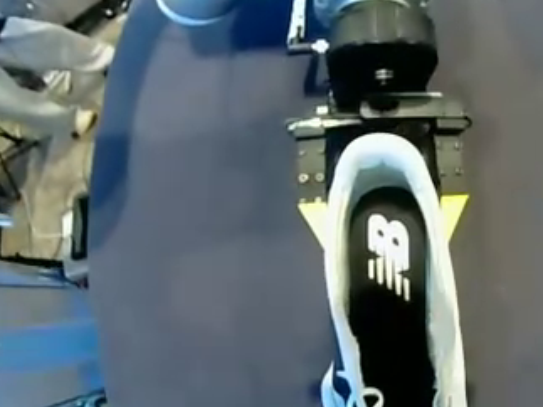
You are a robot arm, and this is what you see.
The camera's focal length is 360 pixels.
**Report the depth value at the black insole at (x=390, y=296). No need to be exact.**
That's 228 millimeters.

**how far away is the spot at pixel (x=108, y=384) from the camera in this shot
No need to be exact.**
It's roughly 344 millimeters from the lens.

**Range to the spot at pixel (x=454, y=184)? No need to be exact.**
Roughly 228 millimeters from the viewpoint.

